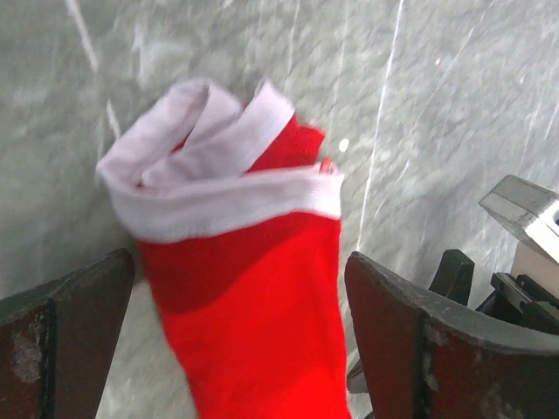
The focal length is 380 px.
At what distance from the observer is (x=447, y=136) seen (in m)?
0.28

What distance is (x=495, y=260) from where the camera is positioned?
39.6cm

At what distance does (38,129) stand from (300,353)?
15.6 cm

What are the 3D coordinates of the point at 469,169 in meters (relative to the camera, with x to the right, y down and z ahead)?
(0.152, -0.032, 0.314)

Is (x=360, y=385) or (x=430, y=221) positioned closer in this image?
(x=360, y=385)

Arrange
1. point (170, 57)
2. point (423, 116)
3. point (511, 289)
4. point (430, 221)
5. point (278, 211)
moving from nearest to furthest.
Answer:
point (170, 57), point (278, 211), point (511, 289), point (423, 116), point (430, 221)

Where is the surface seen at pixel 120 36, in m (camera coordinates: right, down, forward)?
(-0.056, -0.061, 0.129)

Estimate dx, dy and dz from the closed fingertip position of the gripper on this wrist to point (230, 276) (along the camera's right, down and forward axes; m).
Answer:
(-0.004, 0.011, 0.014)

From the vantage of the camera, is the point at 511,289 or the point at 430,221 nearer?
the point at 511,289

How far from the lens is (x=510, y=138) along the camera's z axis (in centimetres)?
35.0

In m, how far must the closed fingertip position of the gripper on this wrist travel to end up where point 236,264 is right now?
0.01

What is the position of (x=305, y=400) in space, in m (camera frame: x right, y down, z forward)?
(0.014, 0.105, 0.207)

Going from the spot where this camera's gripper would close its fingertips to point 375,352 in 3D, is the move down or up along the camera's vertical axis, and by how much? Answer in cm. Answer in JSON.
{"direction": "down", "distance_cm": 2.4}

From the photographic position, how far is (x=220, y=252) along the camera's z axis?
156 mm

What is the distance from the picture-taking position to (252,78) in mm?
167

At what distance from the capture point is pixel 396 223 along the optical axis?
0.27m

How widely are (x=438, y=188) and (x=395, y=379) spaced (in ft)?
0.72

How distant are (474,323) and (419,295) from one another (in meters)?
0.02

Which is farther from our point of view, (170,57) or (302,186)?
(302,186)

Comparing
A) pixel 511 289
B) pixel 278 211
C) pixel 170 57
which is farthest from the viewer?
pixel 511 289

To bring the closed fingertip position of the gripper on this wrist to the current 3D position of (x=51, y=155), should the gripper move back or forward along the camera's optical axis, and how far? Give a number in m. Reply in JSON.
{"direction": "back", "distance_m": 0.025}

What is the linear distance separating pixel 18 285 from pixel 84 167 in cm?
4.8

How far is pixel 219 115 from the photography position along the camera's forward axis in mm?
155

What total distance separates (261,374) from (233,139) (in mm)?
116

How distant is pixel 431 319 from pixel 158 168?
0.11 metres

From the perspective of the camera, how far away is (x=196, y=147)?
0.15 metres

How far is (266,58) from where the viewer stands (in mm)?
169
